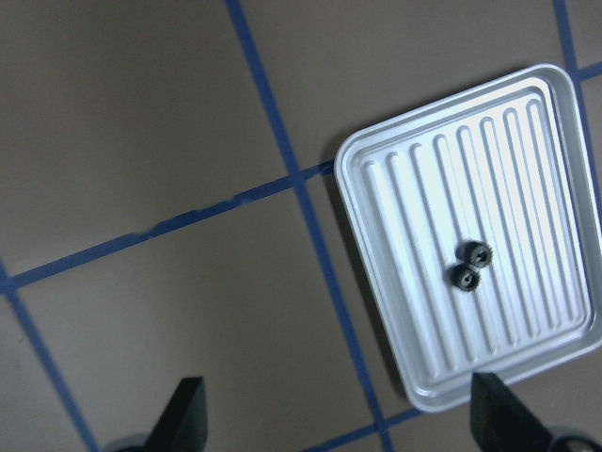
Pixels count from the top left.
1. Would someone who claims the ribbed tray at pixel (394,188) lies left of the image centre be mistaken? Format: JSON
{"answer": "yes"}
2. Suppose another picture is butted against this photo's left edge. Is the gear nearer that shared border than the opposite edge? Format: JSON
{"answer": "no"}
